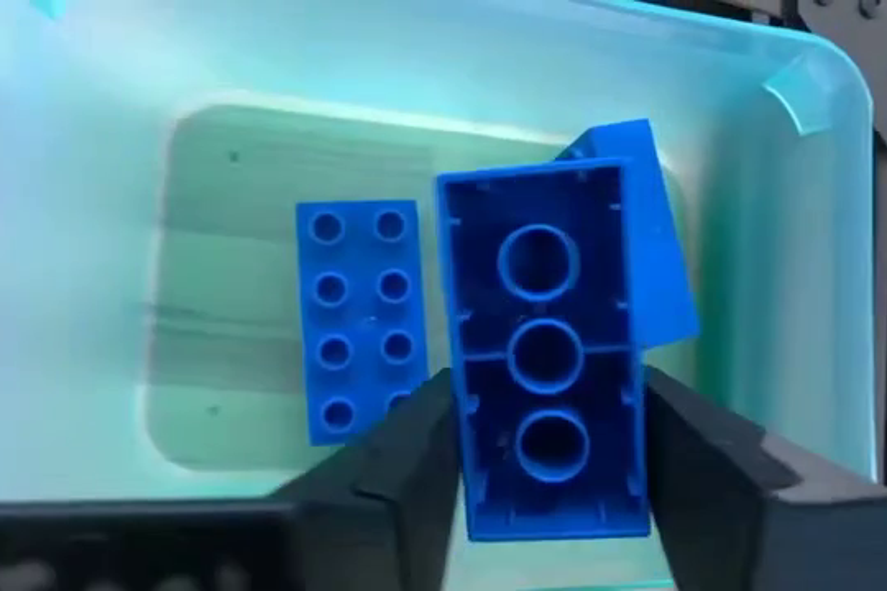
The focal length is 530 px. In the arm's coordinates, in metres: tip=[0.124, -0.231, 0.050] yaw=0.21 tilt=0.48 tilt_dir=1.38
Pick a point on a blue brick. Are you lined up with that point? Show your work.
Blue brick: pixel (537, 312)
Where the gripper would land: (550, 388)
Error right in the picture ~ -0.009 m
Error up in the picture ~ 0.014 m
Picture right, in the arm's axes = (cos(yaw), sin(yaw)) = (cos(0.21), sin(0.21)) = (0.978, 0.208)
Picture up, in the arm's axes = (-sin(yaw), cos(yaw)) = (-0.208, 0.978)
Move = error right * picture right + error up * picture up = -0.009 * (0.978, 0.208) + 0.014 * (-0.208, 0.978) = (-0.012, 0.012) m
New position = tip + move = (0.124, -0.231) + (-0.012, 0.012) = (0.112, -0.219) m
Distance to move = sqrt((-0.012)**2 + 0.012**2) = 0.017 m
Lined up (within 0.02 m)? 0.017 < 0.02, so yes
